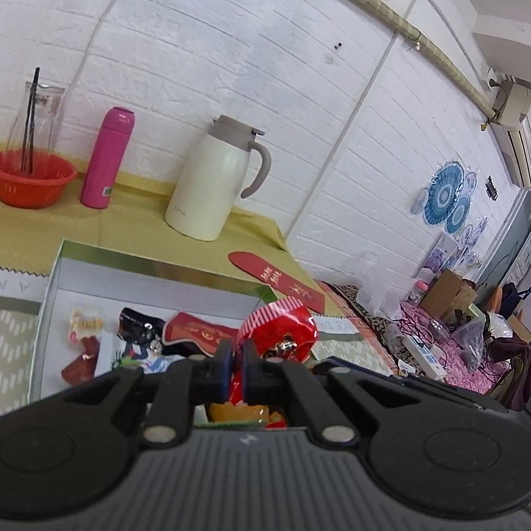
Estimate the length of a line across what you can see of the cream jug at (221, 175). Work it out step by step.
Real span ≈ 26.6 cm
Edges: (182, 234), (254, 127)
Apparent span = √((254 − 182)² + (234 − 127)²) = 129 px
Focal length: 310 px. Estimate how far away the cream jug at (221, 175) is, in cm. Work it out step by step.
Distance = focal length × real span ÷ apparent span = 310 × 26.6 ÷ 129 = 63.9 cm
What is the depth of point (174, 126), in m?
0.59
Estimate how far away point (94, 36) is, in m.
0.40
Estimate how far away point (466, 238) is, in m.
1.43
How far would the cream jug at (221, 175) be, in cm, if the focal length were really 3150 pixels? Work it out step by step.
Distance = focal length × real span ÷ apparent span = 3150 × 26.6 ÷ 129 = 649.5 cm
